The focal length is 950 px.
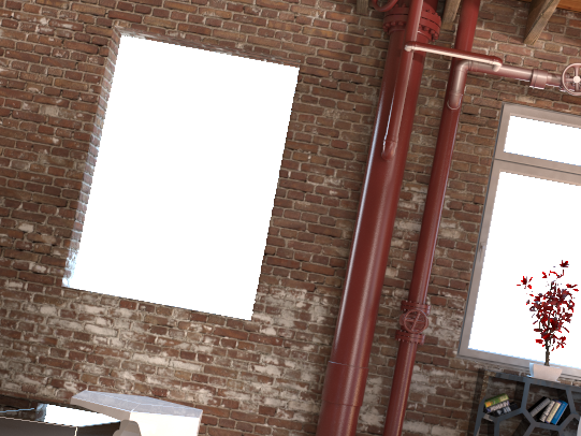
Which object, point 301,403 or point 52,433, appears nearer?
point 52,433

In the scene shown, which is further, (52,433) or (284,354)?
(284,354)

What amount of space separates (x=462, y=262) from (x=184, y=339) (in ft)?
6.40

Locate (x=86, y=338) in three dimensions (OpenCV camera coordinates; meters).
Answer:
(-1.36, 0.82, 6.47)

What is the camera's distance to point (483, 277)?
643 centimetres

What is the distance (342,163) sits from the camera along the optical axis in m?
6.49

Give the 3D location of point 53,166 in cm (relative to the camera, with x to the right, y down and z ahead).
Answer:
(-159, -34, 662)

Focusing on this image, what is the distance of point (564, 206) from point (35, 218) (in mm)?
3605

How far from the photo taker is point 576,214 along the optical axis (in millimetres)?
6437

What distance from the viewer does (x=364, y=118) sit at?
6.51 m

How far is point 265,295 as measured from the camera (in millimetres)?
6429

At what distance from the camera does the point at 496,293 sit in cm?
641

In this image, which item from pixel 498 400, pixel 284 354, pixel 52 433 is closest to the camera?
pixel 52 433

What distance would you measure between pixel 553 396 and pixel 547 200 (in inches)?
53.3

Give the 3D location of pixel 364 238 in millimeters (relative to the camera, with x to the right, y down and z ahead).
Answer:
(482, 136, 6121)

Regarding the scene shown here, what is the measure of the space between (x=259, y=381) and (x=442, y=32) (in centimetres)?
269

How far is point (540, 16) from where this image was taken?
600 cm

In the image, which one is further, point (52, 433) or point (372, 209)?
point (372, 209)

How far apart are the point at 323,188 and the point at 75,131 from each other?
5.66ft

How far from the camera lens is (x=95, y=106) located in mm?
6642

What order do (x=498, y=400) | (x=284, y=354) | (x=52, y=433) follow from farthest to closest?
1. (x=284, y=354)
2. (x=498, y=400)
3. (x=52, y=433)

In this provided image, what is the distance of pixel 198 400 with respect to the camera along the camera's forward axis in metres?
6.38

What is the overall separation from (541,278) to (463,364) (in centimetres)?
81
